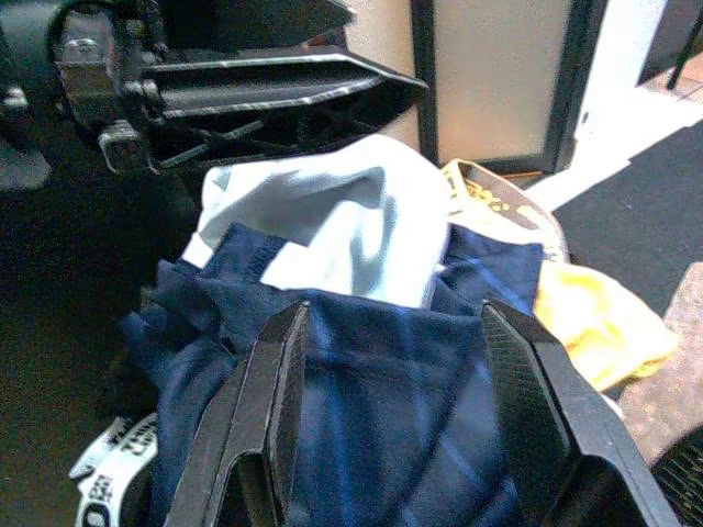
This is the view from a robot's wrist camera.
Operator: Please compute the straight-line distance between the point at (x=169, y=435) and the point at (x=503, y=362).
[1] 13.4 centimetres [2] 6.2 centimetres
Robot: 1
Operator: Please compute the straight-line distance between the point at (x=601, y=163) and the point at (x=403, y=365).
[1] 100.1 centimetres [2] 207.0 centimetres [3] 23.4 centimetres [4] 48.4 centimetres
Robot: 1
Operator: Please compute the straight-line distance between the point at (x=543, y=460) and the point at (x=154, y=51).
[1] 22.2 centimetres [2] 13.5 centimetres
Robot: 2
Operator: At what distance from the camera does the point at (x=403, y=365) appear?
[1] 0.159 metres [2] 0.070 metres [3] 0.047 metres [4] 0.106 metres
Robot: 1
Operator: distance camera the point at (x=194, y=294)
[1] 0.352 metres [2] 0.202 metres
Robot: 2
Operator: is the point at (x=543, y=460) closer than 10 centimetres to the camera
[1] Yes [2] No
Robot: 1
